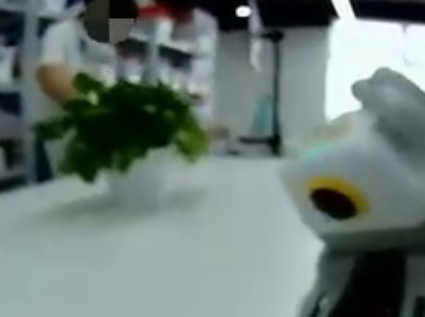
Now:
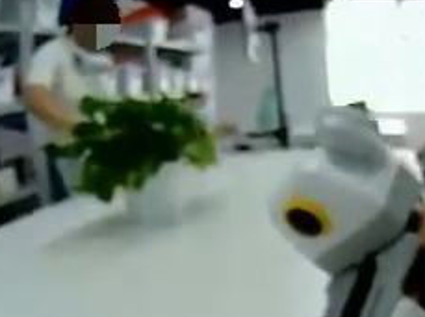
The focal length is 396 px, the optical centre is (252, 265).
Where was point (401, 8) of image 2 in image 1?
[406, 33]
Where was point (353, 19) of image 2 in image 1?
[358, 39]
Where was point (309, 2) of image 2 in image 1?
[315, 19]
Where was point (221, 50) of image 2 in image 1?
[223, 56]
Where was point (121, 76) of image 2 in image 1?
[121, 69]
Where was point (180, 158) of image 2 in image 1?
[170, 145]
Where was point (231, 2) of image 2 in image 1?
[238, 10]
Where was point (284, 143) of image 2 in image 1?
[275, 151]
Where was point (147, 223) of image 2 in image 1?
[131, 208]
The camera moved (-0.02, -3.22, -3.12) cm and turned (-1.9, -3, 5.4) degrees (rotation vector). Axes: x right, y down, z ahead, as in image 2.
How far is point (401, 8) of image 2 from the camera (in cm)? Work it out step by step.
Match in image 1: (406, 33)
Lens distortion: too large to triangulate
Estimated depth ≈ 409.5 cm
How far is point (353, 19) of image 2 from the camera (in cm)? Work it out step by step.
Match in image 1: (358, 39)
Lens distortion: too large to triangulate
Estimated depth ≈ 437.2 cm
